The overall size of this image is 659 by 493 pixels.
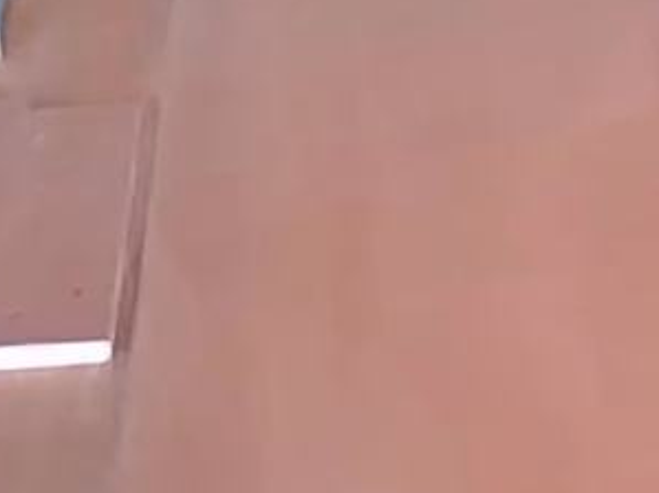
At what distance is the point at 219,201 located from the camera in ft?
3.216

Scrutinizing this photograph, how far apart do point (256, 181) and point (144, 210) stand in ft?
0.294

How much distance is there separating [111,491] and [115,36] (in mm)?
495

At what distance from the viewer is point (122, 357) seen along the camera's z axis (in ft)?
2.929

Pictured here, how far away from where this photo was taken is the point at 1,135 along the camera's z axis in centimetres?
107.4

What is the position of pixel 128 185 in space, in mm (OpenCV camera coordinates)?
(-158, -48, 1014)

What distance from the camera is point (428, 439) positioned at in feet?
2.630

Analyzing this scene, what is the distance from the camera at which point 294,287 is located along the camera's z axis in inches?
35.84

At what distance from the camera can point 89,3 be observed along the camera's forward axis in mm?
1207

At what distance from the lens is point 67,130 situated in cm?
107.2

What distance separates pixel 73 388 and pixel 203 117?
0.276 meters

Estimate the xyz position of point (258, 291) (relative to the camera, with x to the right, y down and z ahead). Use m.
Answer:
(-0.050, 0.032, 0.913)

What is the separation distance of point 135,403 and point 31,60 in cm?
42.2

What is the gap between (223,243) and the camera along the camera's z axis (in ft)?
3.118

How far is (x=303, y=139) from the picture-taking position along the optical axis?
1.004m

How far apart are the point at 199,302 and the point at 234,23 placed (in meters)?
0.317

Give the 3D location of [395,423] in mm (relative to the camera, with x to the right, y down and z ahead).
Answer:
(41, 111, 815)

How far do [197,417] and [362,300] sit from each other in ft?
0.460
